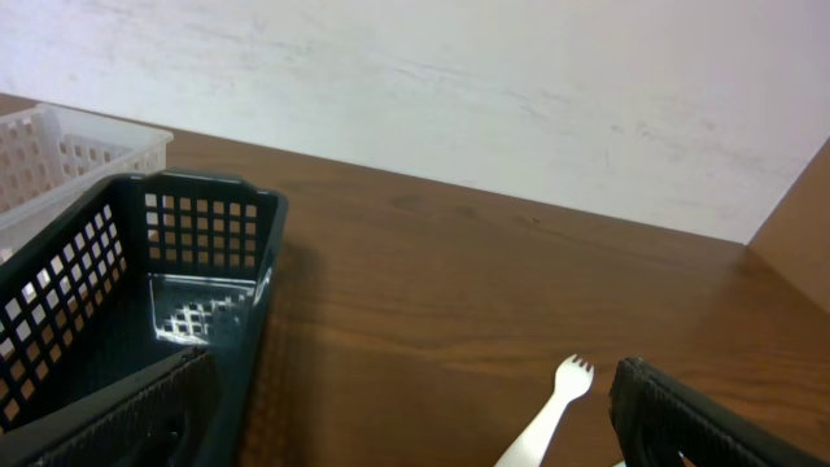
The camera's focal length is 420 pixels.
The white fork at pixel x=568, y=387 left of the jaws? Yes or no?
No.
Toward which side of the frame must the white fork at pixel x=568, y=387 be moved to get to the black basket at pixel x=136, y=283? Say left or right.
Left.
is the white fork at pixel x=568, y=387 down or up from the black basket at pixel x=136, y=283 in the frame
Down.
